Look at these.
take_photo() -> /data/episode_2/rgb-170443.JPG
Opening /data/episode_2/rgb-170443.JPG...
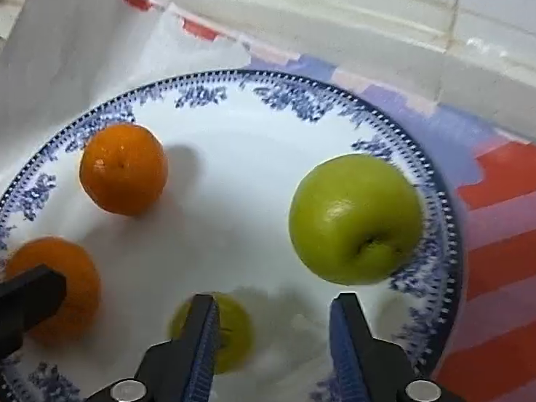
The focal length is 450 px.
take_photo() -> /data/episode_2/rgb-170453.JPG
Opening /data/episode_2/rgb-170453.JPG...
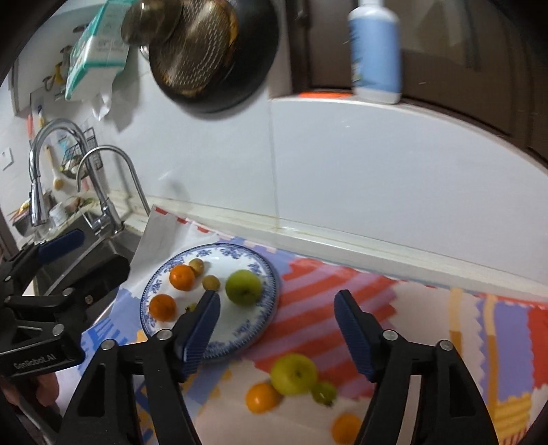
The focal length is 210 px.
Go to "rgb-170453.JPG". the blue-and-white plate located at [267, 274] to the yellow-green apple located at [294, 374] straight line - 16.7 centimetres
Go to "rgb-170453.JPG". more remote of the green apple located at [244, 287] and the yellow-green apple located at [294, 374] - the green apple
